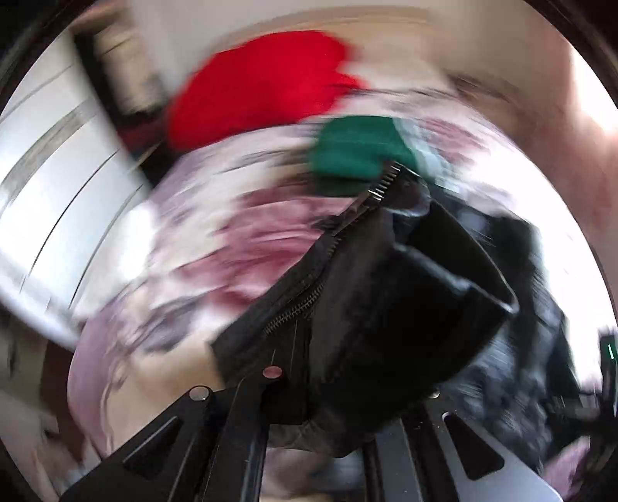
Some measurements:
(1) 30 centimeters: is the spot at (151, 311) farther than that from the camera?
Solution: yep
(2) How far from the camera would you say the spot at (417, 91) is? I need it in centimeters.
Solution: I'd estimate 93.5 centimeters.
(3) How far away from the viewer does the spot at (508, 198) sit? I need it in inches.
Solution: Looks like 18.0 inches.
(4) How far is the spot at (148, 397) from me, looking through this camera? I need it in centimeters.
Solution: I'd say 35.9 centimeters.
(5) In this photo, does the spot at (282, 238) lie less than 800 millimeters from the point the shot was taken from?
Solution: yep
